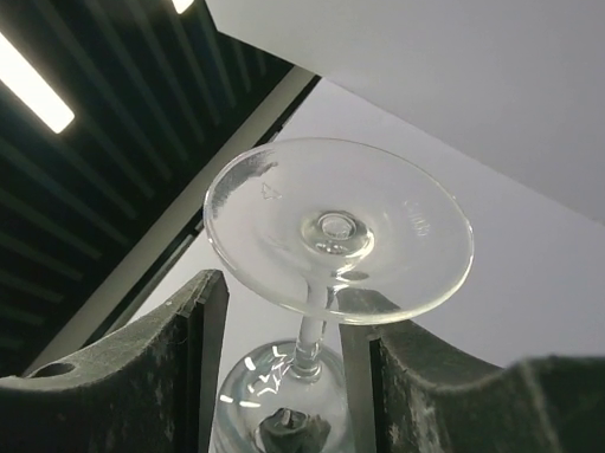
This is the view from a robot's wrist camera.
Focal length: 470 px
Pixel (551, 138) and pixel (53, 39): which is further from the camera?
(a) pixel (53, 39)
(b) pixel (551, 138)
Answer: (a)
Distance of pixel (62, 66) from the lens?
(a) 0.85m
(b) 1.74m
(c) 3.54m
Answer: (b)
what depth is pixel (192, 187) at
(a) 2.92m
(b) 6.39m
Answer: (a)
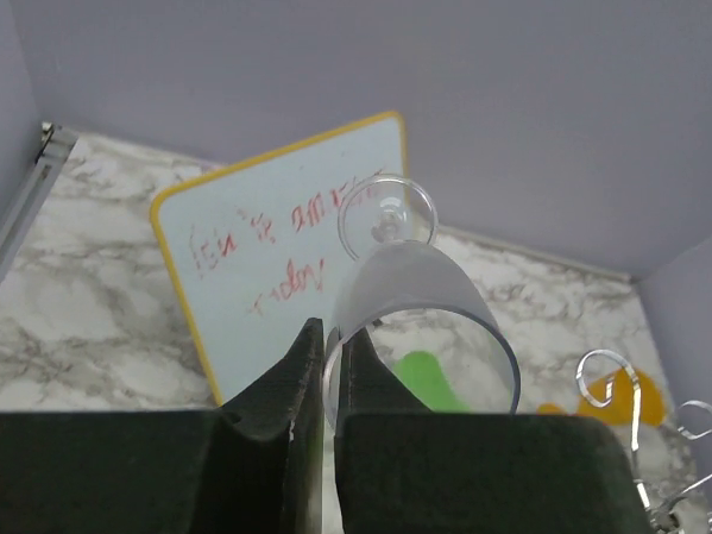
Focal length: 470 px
Pixel (546, 137) and pixel (508, 199): which is further from the camera?
(a) pixel (508, 199)
(b) pixel (546, 137)
Answer: (a)
Distance of pixel (253, 190) from the lens?
(a) 0.49m
(b) 0.14m
(c) 0.26m
(d) 0.90m
Answer: (a)
what depth is pixel (5, 73) at
(a) 0.37m
(b) 0.57m
Answer: (b)
